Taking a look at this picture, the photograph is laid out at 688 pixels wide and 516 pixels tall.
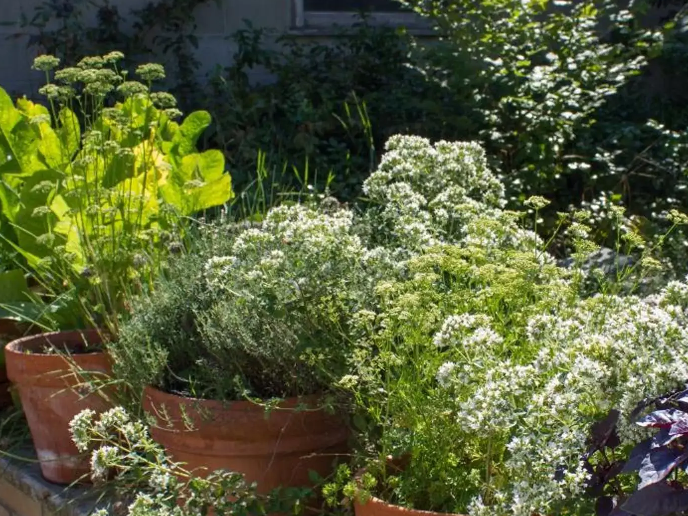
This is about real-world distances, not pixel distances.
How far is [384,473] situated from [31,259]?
160 centimetres

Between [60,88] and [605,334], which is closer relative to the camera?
[605,334]

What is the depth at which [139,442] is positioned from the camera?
8.04ft

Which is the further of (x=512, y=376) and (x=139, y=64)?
(x=139, y=64)

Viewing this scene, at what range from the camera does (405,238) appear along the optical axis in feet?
8.92

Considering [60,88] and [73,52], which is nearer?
[60,88]

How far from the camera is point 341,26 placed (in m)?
8.14

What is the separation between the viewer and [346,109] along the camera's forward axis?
19.7 feet

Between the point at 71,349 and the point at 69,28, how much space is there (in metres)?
4.31

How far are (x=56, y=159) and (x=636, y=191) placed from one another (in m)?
4.37

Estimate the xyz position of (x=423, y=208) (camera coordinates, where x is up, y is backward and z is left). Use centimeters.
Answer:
(12, -300, -19)

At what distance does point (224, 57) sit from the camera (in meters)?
7.81

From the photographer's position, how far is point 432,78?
23.1 ft

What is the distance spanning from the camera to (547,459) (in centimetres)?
175

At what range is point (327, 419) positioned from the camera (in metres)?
2.53

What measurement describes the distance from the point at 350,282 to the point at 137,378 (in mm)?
583

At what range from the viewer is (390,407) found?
7.24ft

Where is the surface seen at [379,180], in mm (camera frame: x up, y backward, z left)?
(180, -2983, -82)

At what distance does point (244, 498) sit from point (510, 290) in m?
0.64

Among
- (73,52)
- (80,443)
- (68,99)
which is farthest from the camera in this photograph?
(73,52)

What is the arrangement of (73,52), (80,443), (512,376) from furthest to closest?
(73,52), (80,443), (512,376)

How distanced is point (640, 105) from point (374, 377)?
21.7 ft

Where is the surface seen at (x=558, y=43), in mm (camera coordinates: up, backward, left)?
(1221, -7250, -1224)
